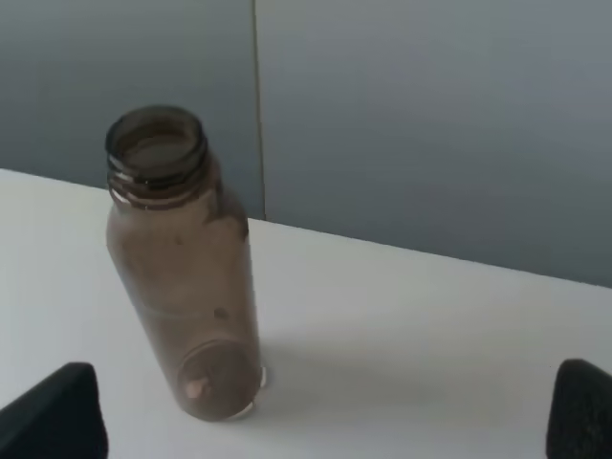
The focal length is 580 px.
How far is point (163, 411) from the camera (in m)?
0.401
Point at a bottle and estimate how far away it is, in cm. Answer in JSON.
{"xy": [177, 231], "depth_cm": 25.9}
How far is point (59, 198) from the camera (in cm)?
52.4
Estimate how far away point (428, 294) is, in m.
0.473
